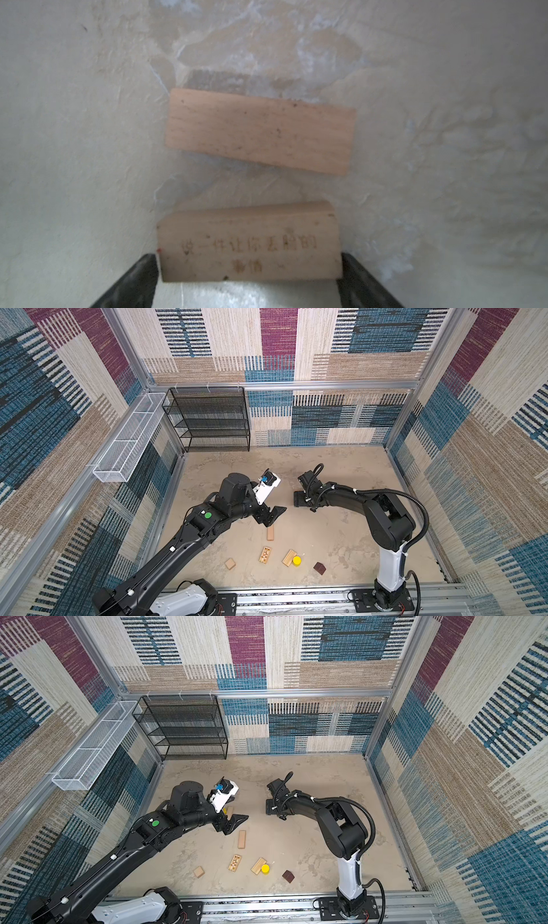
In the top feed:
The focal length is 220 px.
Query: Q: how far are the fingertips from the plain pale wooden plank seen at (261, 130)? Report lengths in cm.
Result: ~5.6 cm.
